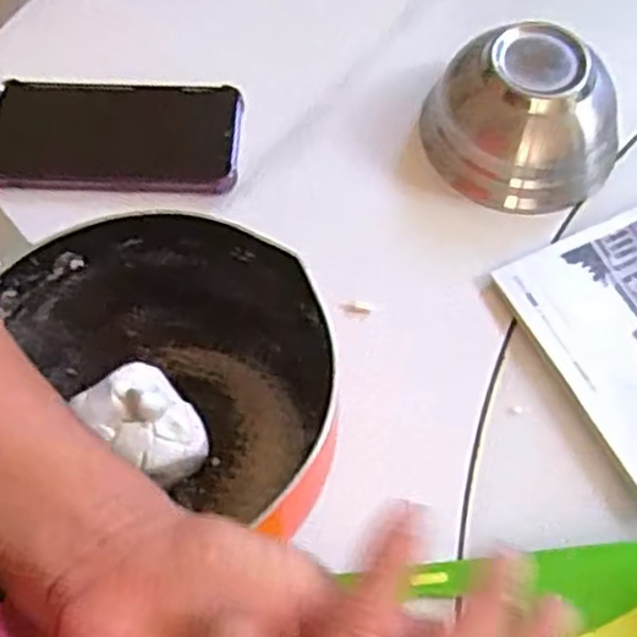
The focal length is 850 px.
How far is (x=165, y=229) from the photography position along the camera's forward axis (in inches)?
16.84

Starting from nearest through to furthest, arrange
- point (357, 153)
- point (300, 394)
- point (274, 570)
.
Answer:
point (274, 570) < point (300, 394) < point (357, 153)

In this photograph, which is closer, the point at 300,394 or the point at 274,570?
the point at 274,570

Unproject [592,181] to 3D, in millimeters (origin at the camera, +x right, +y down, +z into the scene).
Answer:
(172, -85, 528)

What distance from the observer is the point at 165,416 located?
1.303 ft

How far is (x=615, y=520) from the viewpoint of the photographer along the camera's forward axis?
43.3 cm

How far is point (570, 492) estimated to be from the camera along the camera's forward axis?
44.4 cm

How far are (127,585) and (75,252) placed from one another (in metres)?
0.21

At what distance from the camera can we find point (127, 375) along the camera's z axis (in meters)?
0.41

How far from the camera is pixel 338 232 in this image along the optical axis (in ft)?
1.75

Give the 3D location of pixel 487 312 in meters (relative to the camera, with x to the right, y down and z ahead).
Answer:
(0.100, -0.003, 0.495)

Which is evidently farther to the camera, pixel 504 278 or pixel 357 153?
pixel 357 153

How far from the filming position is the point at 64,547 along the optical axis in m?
0.27

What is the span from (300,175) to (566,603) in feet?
1.01

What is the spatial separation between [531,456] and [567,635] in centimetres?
9.6

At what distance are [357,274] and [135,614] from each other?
290 millimetres

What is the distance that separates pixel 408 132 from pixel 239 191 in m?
0.12

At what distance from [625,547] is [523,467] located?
6.6 centimetres

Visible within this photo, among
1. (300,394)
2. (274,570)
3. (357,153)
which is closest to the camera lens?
(274,570)

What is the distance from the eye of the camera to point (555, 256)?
50.3 cm

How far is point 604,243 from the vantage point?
19.97 inches

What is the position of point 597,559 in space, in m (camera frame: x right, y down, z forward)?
(0.141, 0.122, 0.417)
